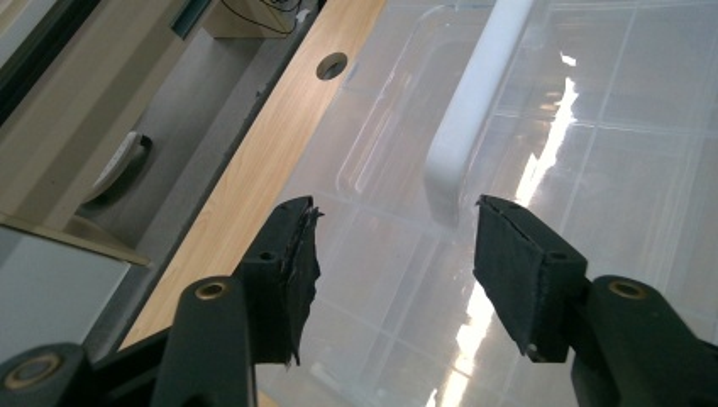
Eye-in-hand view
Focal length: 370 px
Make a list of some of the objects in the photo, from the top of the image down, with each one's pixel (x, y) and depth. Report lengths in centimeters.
- beige cabinet: [63, 134]; 113.0 cm
- white plastic bar: [458, 136]; 11.3 cm

